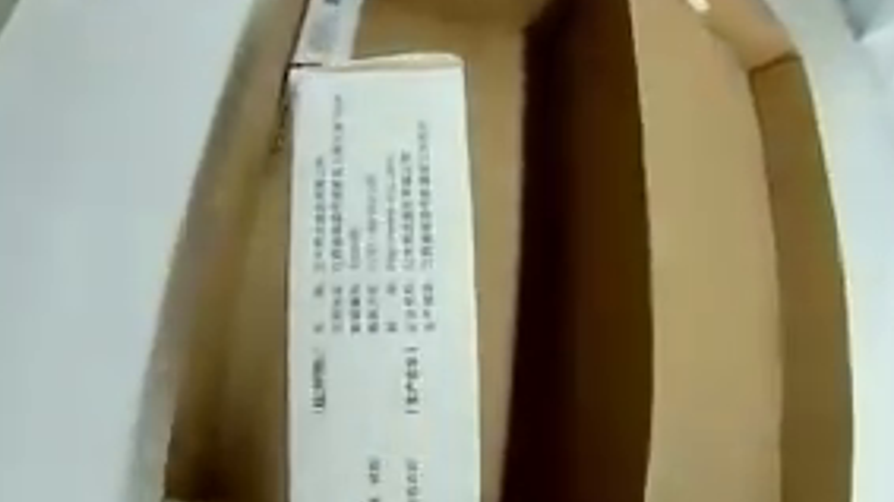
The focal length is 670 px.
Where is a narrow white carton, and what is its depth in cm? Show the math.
Pixel: (380, 247)
Edges: (289, 423), (475, 423)
Apparent size = 475 - 289 = 186 px
True size: about 2.7 cm
Depth = focal length * true size / apparent size = 670 * 2.7 / 186 = 9.7 cm
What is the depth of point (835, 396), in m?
0.281
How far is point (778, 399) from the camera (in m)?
0.304
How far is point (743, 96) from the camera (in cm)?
36.7
